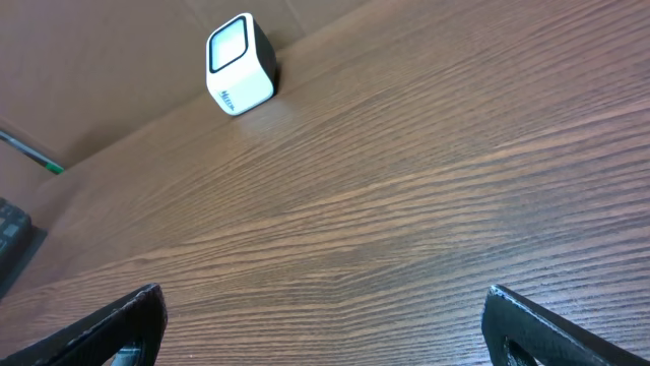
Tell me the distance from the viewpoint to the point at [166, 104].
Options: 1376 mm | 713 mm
713 mm
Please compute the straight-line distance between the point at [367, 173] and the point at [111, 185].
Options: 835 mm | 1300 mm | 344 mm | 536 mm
536 mm
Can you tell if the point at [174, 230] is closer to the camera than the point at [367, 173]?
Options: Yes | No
No
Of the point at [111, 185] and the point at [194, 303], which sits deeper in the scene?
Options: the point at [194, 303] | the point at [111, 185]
the point at [111, 185]
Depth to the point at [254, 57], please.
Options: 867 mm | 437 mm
437 mm
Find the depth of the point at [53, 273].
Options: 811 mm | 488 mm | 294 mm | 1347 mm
488 mm
